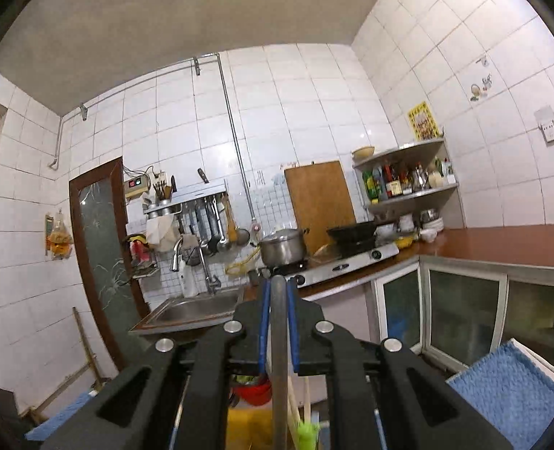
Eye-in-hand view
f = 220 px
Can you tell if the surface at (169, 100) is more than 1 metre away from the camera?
yes

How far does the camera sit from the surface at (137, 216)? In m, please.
1.38 metres

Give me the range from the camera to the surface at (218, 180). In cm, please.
146 centimetres

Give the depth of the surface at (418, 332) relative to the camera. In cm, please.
100 centimetres

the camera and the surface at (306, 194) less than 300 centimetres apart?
yes

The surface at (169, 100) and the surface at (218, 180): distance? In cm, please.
85 centimetres

